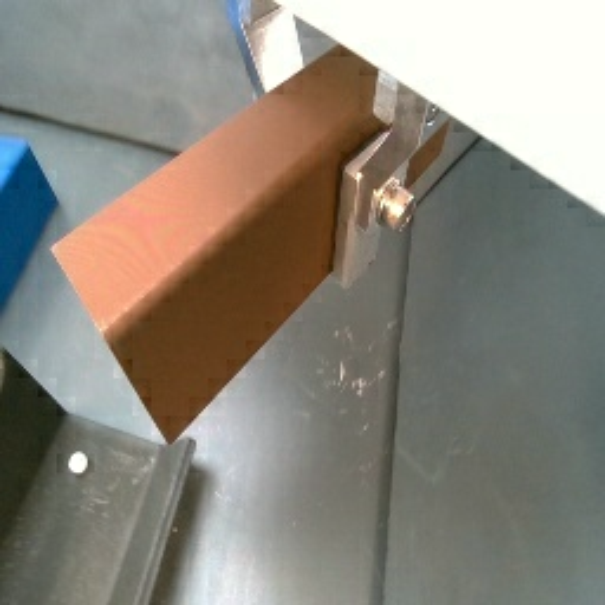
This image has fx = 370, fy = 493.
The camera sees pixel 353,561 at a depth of 221 mm.
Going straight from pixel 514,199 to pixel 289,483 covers 212 mm.
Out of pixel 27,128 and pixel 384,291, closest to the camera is pixel 384,291.
